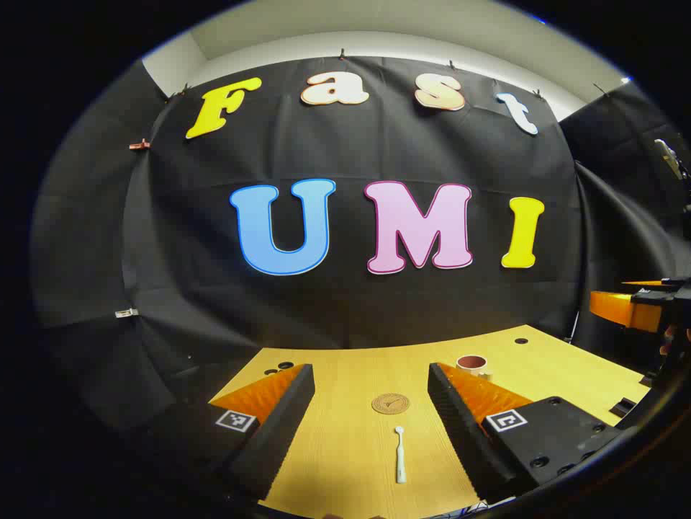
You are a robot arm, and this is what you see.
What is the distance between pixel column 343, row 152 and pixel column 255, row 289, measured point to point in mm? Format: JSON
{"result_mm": 557}
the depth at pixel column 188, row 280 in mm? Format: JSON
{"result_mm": 659}
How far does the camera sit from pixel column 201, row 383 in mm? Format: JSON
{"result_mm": 602}
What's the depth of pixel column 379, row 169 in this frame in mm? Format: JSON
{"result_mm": 652}
